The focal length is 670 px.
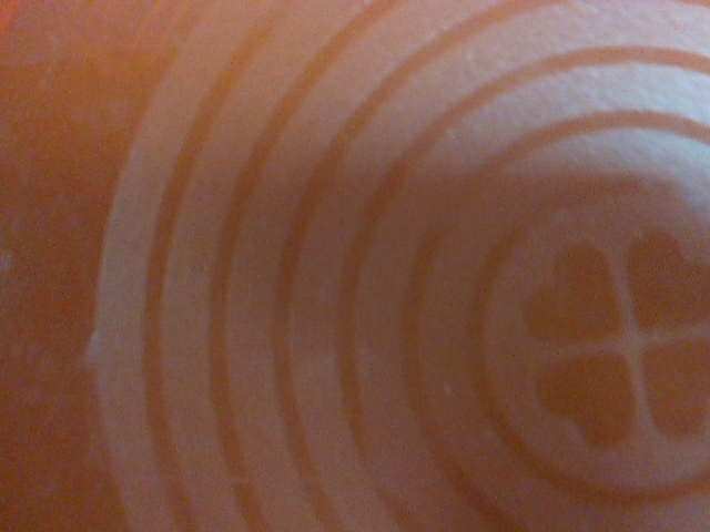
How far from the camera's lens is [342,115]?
0.072 metres

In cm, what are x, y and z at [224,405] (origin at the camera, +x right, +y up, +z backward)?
(-1.4, -1.5, -7.3)

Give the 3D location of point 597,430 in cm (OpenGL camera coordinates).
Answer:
(2.5, -1.7, -7.1)

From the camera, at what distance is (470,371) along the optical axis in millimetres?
72

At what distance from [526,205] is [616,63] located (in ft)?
0.057

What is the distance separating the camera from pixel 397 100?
7.2cm

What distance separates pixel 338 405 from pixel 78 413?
1.10 inches

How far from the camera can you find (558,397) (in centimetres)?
7.1

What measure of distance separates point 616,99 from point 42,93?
0.200ft

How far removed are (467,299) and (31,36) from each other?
55 millimetres

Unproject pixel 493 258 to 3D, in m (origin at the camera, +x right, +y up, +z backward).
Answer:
(0.015, 0.001, -0.072)

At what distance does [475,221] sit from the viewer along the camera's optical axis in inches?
2.82

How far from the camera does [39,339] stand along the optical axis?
2.87 inches

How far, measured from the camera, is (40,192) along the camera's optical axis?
7.3 centimetres

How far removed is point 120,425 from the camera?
2.87 inches

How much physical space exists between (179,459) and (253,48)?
0.147 ft

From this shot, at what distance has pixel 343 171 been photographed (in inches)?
2.84
